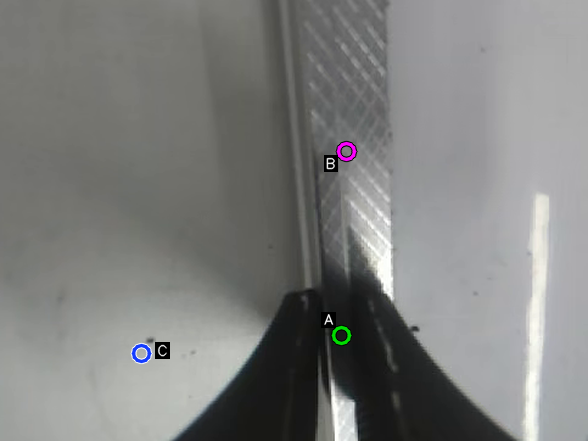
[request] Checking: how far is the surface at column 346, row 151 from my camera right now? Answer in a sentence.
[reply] The depth of the surface at column 346, row 151 is 4.2 inches.
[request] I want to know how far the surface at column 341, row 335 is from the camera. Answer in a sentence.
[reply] The estimated depth of the surface at column 341, row 335 from the camera is 4.7 inches.
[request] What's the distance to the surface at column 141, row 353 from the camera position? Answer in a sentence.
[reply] From the viewpoint of this photo, the surface at column 141, row 353 is 4.7 inches away.
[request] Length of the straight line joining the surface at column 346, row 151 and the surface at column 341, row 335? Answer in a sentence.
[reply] As the crow flies, the surface at column 346, row 151 to the surface at column 341, row 335 is 1.5 inches.
